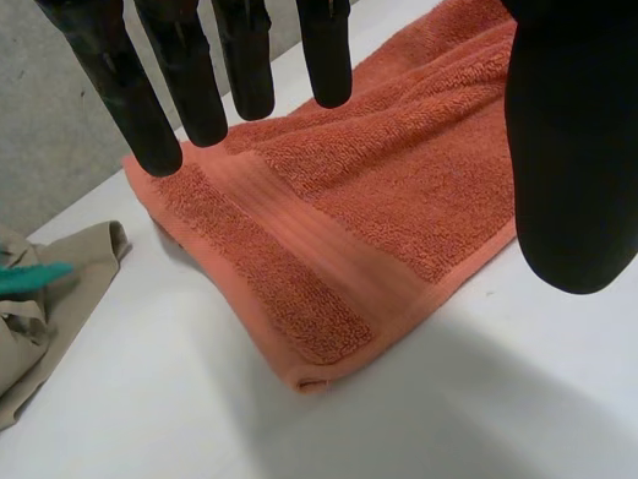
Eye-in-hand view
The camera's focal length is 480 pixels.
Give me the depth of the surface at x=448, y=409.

16.4 centimetres

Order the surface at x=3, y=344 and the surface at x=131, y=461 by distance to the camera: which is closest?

the surface at x=131, y=461

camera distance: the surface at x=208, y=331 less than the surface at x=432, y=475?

nope

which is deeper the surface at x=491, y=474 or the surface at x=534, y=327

the surface at x=534, y=327

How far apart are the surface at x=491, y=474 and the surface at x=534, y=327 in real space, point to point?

5.6 centimetres

